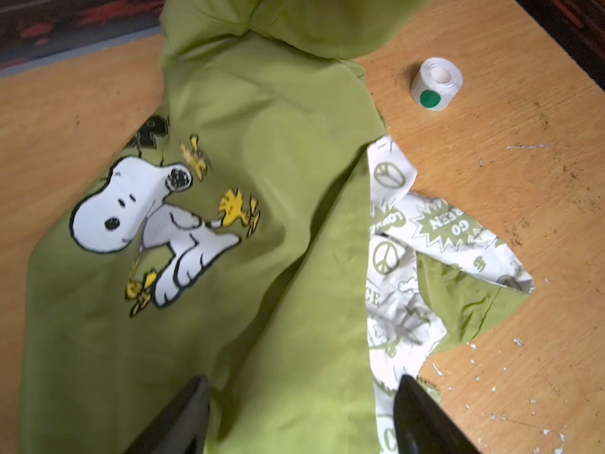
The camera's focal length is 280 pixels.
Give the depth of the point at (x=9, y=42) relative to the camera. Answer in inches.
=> Roughly 12.8 in.
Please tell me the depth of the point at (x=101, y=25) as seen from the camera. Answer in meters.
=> The depth is 0.358 m.
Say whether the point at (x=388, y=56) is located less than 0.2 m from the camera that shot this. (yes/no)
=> no
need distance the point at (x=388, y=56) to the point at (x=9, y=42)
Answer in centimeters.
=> The distance is about 46.2 cm.
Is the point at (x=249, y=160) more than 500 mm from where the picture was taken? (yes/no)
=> no
